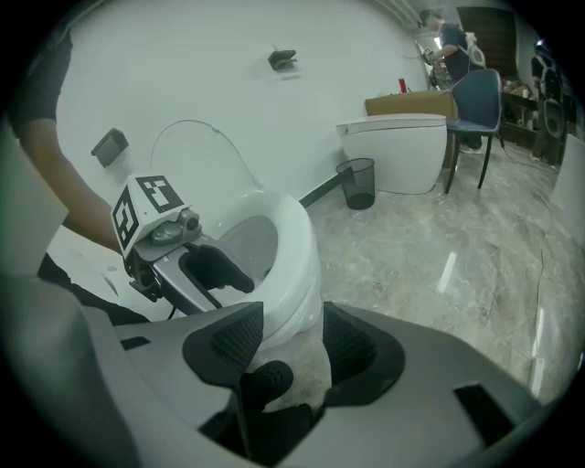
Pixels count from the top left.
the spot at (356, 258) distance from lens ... 23.7 in.
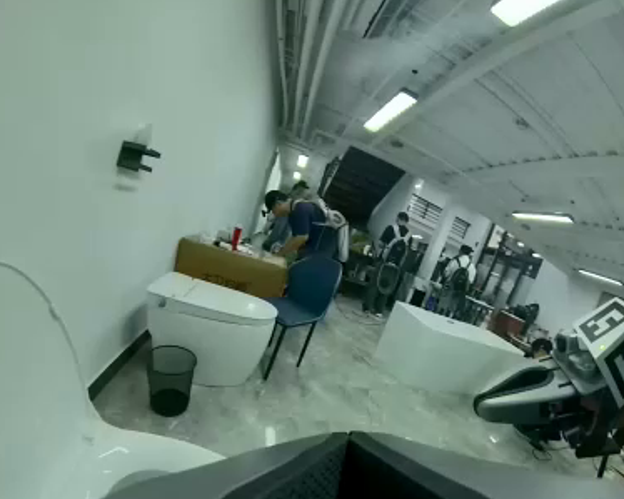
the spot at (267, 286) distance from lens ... 73.9 in.
